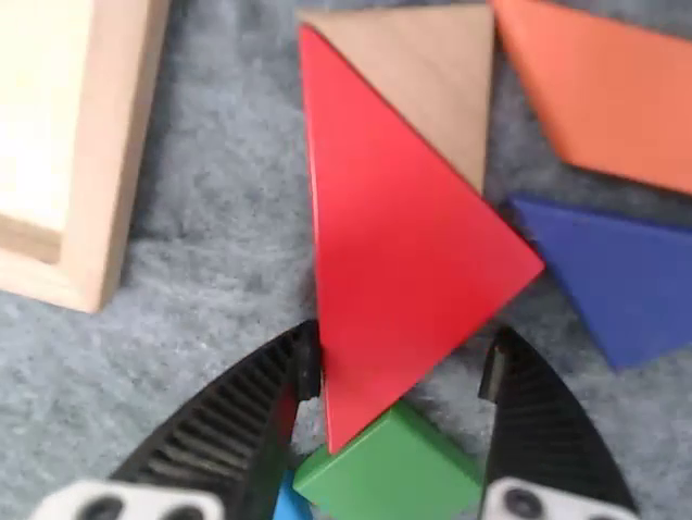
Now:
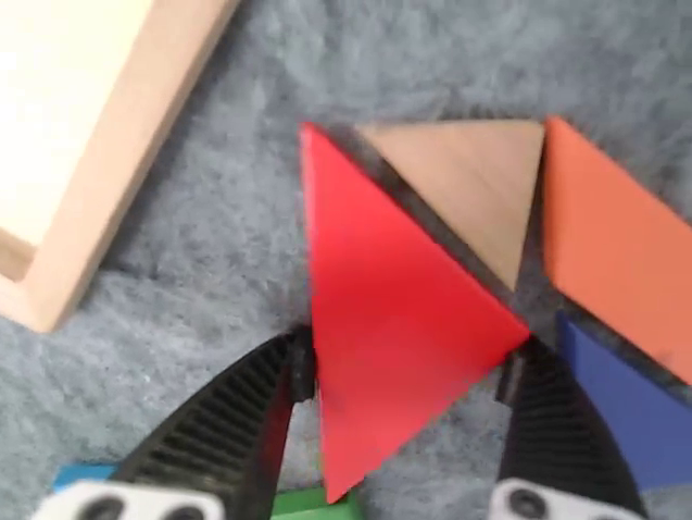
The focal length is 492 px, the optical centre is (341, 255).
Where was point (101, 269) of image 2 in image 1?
[131, 241]
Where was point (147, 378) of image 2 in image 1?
[203, 345]
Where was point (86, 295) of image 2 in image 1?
[123, 271]
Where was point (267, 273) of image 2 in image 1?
[290, 203]
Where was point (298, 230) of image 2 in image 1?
[306, 147]
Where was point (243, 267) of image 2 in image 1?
[265, 203]
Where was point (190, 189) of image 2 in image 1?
[193, 136]
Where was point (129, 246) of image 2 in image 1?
[151, 211]
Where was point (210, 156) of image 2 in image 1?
[201, 94]
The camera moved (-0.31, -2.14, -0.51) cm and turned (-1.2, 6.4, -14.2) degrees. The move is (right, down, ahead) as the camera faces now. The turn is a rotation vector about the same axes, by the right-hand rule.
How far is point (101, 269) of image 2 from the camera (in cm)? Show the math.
In image 1: (131, 241)
Lens distortion: small
Without the rotation = (131, 241) rotated by (1.2, -6.4, 14.2) degrees = (75, 169)
Parallax in y = 169 - 269 = -100 px
Pixels from centre = 169 - 255 = -86 px
Depth = (focal length * move down - pixels from centre * move ahead) / parallax = (492 * (-2.14) - (-86) * (-0.51)) / (-100) = (-1052.88 - 43.86) / (-100) = -1096.74 / (-100) = 11.0 cm
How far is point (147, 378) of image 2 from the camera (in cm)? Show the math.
In image 1: (203, 345)
Lens distortion: small
Without the rotation = (203, 345) rotated by (1.2, -6.4, 14.2) degrees = (125, 293)
Parallax in y = 293 - 378 = -85 px
Pixels from centre = 293 - 255 = 38 px
Depth = (focal length * move down - pixels from centre * move ahead) / parallax = (492 * (-2.14) - 38 * (-0.51)) / (-85) = (-1052.88 - (-19.38)) / (-85) = -1033.5 / (-85) = 12.2 cm
